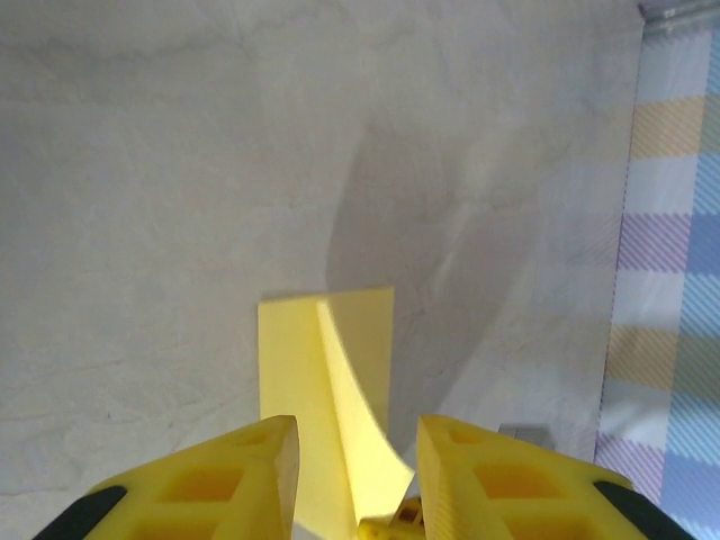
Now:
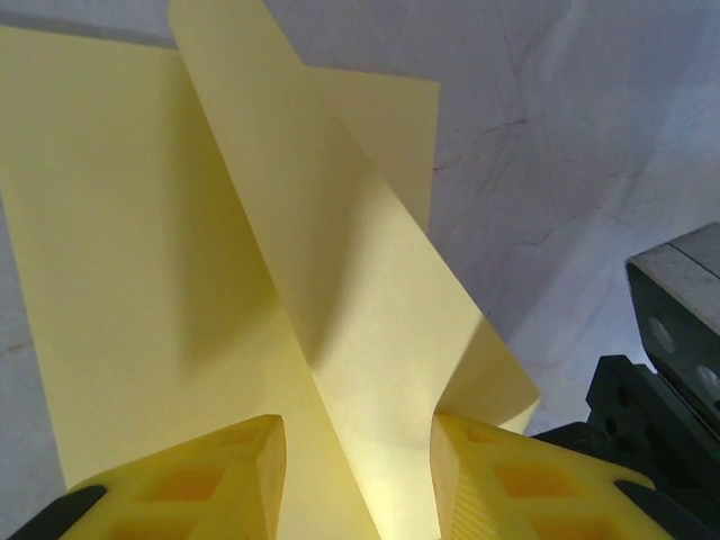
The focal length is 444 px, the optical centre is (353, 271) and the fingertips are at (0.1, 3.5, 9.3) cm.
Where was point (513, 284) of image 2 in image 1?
[421, 399]
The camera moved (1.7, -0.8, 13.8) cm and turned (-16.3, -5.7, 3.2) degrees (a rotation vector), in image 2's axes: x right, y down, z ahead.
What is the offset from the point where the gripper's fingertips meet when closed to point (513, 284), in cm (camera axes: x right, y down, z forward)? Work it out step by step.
Same point in image 1: (421, 399)
Lens distortion: small
Without the rotation = (421, 399) rotated by (16.3, 5.7, -3.2) degrees = (467, 265)
Parallax in x = 467 − 513 = -46 px
Pixels from centre = 467 − 353 = 114 px
Depth = (focal length × move right − pixels from centre × move ahead) ÷ parallax = (444 × 1.7 − 114 × 13.8) ÷ (-46) = (754.8 − 1573.2) ÷ (-46) = -818.4 ÷ (-46) = 17.8 cm
Right of the camera = (x − centre x) × depth ÷ focal length = (513 − 353) × 17.8 ÷ 444 = 6.4 cm
Down from the camera = (y − centre y) × depth ÷ focal length = (284 − 271) × 17.8 ÷ 444 = 0.5 cm
From the fingertips = (right, down, depth) − fingertips = (6.4, 0.5, 17.8) − (0.1, 3.5, 9.3) = (6.3, -3.0, 8.5) cm
Between the fingers? no
